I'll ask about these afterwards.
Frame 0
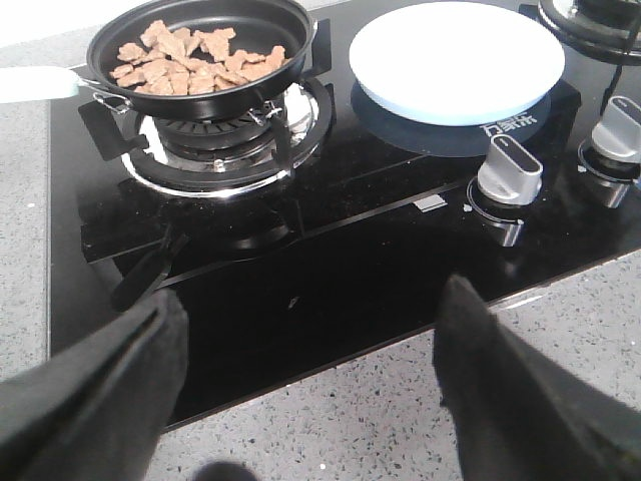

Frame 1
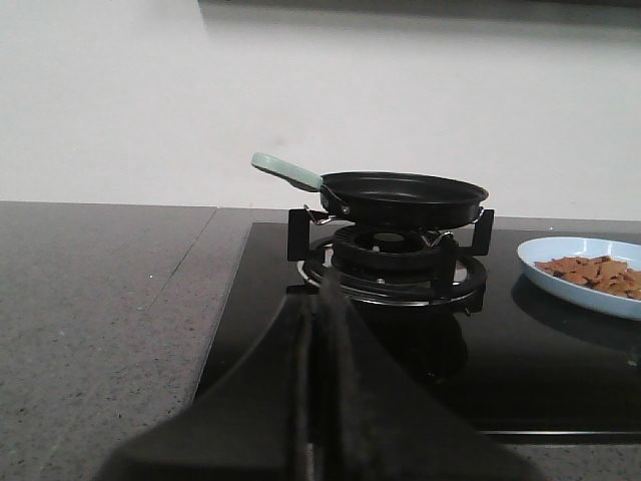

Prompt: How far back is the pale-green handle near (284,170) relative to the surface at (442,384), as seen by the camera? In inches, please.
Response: around 3.5 inches

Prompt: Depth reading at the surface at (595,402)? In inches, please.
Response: around 11.4 inches

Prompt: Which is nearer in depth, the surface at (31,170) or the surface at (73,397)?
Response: the surface at (73,397)

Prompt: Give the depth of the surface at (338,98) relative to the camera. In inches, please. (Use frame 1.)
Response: around 27.9 inches

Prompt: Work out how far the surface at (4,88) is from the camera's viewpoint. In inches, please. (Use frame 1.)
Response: around 26.8 inches

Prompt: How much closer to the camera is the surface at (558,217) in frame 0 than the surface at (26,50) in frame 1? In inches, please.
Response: 13.1 inches

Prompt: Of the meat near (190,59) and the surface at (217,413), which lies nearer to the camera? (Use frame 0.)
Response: the surface at (217,413)

